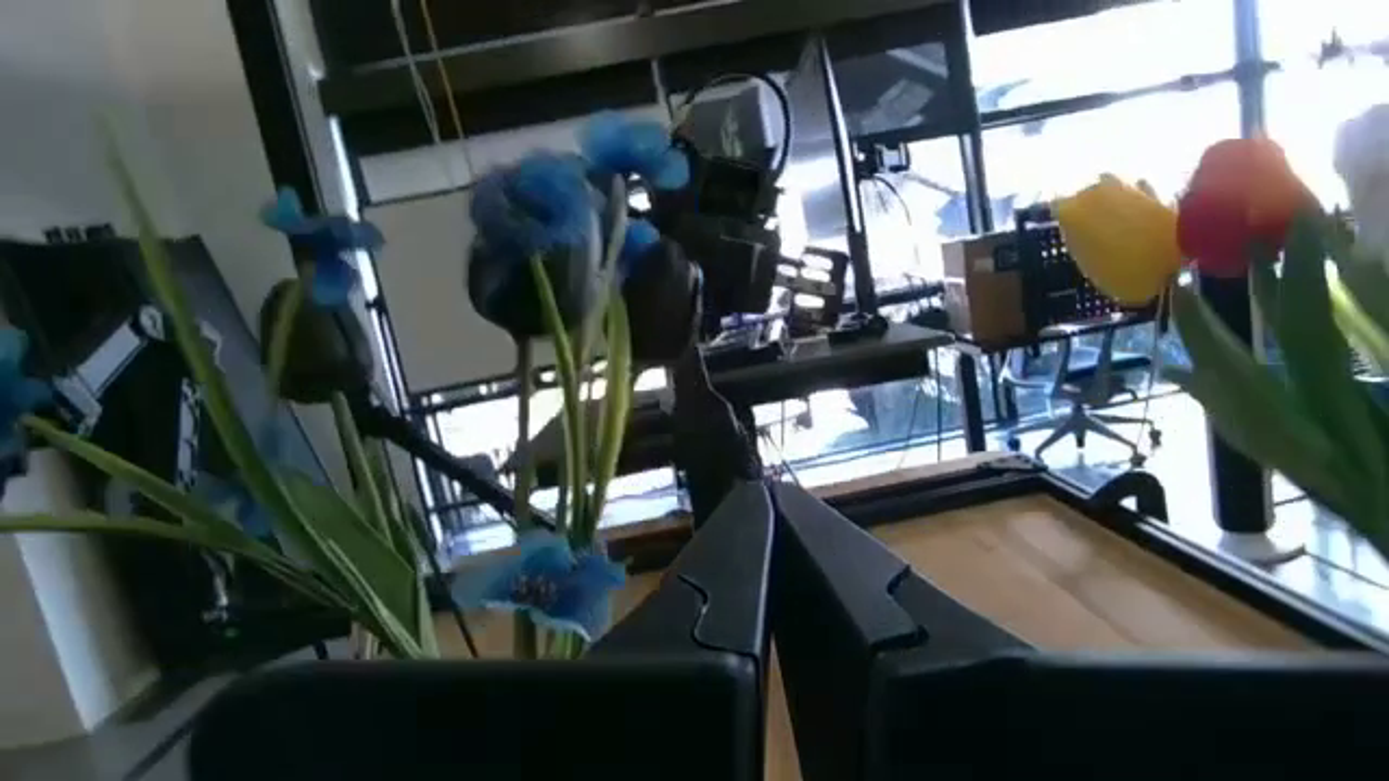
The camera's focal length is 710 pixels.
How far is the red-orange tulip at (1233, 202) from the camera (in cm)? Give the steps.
True size: about 3.3 cm
Edge pixels: (1203, 157), (1265, 249)
Size in the image = sqrt((1265 - 1203)^2 + (249 - 157)^2) = 111 px
Depth = focal length * true size / size in the image = 710 * 3.3 / 111 = 21.1 cm
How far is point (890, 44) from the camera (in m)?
3.696
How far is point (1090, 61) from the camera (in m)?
3.754
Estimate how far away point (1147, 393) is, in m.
3.279
